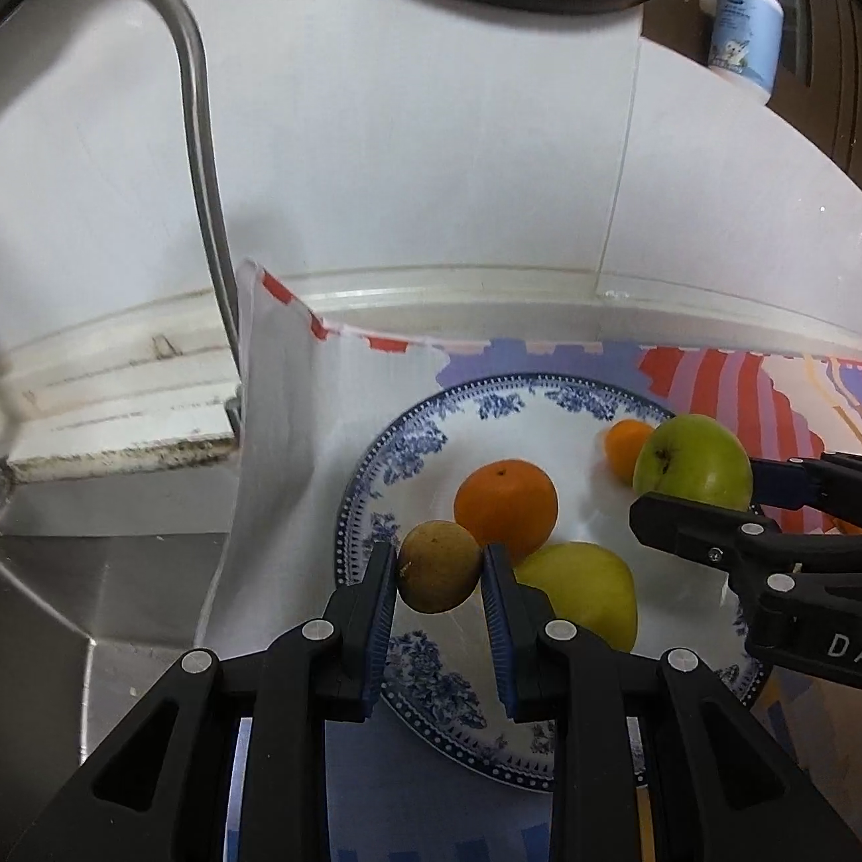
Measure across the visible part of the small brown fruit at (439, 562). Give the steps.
Real size ≈ 2.7 cm
Endpoints: (439, 520), (439, 613)
Size in pixels = 613 − 520 = 93 px
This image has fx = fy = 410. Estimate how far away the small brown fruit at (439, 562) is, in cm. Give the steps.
Distance = focal length × real size / size in pixels = 410 × 2.7 / 93 = 11.9 cm
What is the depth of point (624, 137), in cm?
18.2
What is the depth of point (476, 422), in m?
0.218
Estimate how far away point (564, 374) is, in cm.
25.8
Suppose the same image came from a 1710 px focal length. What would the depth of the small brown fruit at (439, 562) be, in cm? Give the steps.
Distance = focal length × real size / size in pixels = 1710 × 2.7 / 93 = 49.6 cm
